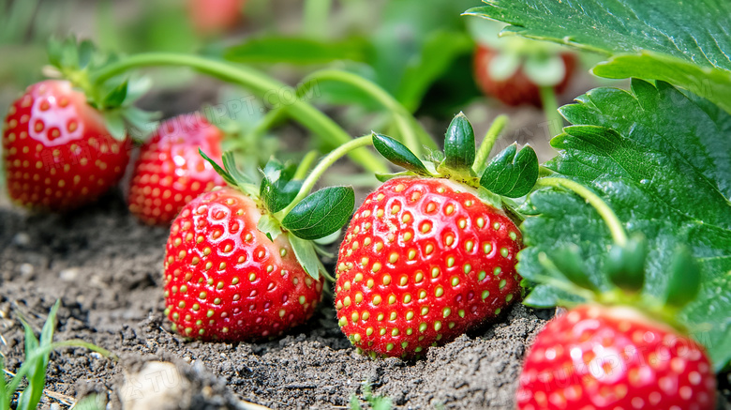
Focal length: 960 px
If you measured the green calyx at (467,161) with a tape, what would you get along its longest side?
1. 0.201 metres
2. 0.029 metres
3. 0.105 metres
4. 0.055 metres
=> 2.
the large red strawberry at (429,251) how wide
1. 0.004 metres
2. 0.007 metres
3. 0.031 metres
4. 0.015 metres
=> 3.
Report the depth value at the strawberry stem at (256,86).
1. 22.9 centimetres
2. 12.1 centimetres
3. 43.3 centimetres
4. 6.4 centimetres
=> 1.
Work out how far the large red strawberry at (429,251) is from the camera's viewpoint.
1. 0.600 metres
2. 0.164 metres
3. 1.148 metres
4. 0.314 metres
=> 2.
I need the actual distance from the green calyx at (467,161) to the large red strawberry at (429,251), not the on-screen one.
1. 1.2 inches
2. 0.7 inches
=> 2.
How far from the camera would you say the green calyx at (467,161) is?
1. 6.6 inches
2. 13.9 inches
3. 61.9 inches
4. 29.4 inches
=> 1.
